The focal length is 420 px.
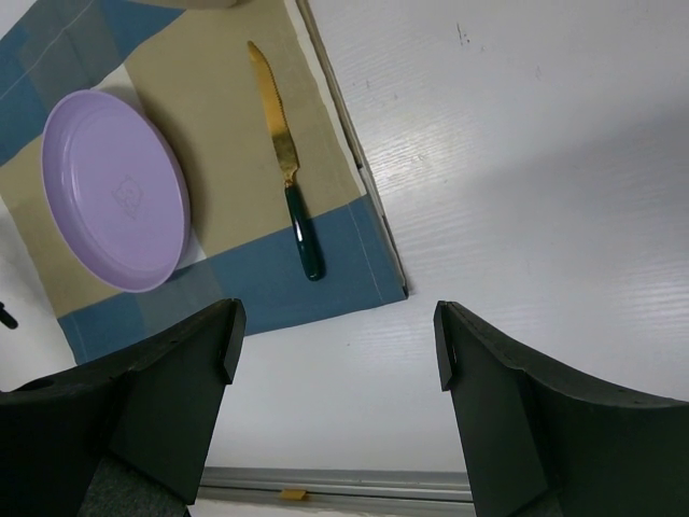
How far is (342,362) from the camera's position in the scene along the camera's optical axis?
38.9 centimetres

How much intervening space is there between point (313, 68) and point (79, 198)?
31.9cm

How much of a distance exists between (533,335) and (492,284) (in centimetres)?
4.8

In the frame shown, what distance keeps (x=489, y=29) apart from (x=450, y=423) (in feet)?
1.00

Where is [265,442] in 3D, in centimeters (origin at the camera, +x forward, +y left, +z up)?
(46.8, 9.9, -20.8)

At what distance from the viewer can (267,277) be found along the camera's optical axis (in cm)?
38.9

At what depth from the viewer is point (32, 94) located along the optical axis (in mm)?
450

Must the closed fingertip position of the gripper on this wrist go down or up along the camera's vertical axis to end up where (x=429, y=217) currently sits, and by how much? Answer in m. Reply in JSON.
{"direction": "up", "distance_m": 0.048}

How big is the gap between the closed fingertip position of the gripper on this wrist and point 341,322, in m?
0.23

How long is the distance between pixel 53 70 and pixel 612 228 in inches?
20.76

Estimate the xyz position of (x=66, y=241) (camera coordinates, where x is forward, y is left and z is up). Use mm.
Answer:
(459, 316, 15)

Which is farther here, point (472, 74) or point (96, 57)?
point (96, 57)

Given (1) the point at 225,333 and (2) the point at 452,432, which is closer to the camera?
(1) the point at 225,333

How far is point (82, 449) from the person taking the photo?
0.221 feet

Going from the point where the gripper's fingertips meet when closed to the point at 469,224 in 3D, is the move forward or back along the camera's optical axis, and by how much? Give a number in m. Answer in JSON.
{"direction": "forward", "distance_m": 0.155}

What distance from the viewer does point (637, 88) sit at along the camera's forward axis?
242mm

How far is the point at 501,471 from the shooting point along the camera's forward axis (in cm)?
8.9

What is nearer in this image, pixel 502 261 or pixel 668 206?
pixel 668 206

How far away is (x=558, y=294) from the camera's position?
0.29 metres

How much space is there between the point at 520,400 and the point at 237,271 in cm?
35.3

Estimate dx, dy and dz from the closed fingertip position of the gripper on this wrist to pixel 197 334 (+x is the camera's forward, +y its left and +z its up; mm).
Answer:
(-34, 37, -3)

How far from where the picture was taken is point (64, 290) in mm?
529

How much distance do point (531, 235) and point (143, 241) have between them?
14.80 inches

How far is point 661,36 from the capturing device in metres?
0.23

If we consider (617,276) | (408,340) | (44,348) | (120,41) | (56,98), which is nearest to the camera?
(617,276)

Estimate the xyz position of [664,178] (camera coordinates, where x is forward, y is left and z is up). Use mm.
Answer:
(250, -186, 46)

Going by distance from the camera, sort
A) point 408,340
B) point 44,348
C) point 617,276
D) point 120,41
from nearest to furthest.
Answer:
point 617,276
point 408,340
point 120,41
point 44,348
